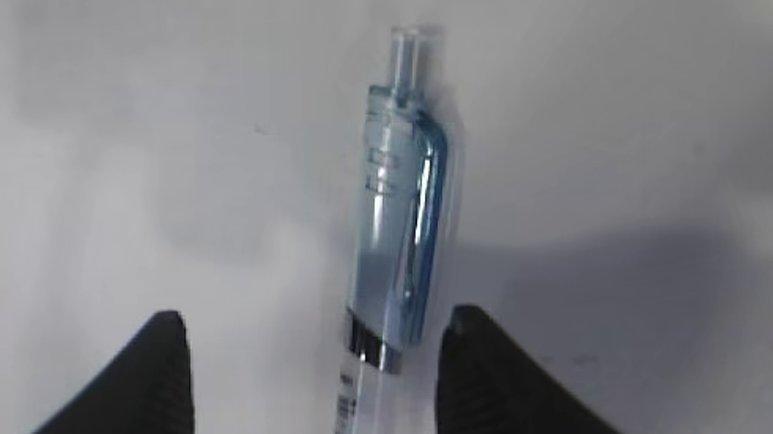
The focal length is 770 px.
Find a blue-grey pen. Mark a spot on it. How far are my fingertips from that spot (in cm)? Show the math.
Where the fingertips would meet: pixel (310, 330), depth ≈ 12.1 cm
Blue-grey pen: pixel (403, 154), depth ≈ 14.2 cm
Forward = object depth − fingertip depth = 14.2 − 12.1 = 2.1 cm
Right of the fingertips ≈ 1.7 cm
Down from the fingertips ≈ -2.8 cm
Straight-line distance = √(forward² + right² + down²) = √(2.1² + 1.7² + (-2.8)²) = 3.9 cm
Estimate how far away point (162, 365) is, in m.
0.099
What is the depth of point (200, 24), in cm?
15.5
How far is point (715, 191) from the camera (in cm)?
14.1
